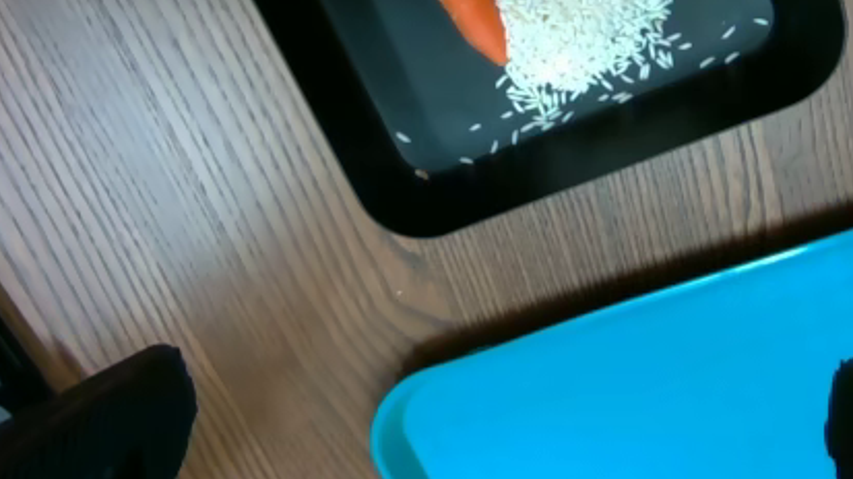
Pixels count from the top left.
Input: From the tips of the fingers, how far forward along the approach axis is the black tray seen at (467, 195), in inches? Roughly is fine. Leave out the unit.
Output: 7
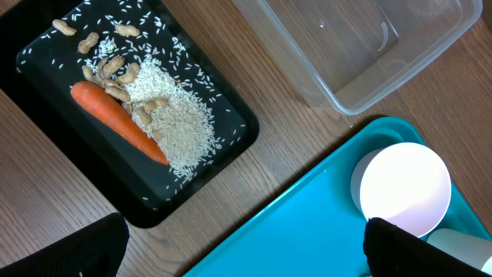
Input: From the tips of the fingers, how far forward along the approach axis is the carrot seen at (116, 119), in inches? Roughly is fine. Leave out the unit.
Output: 8
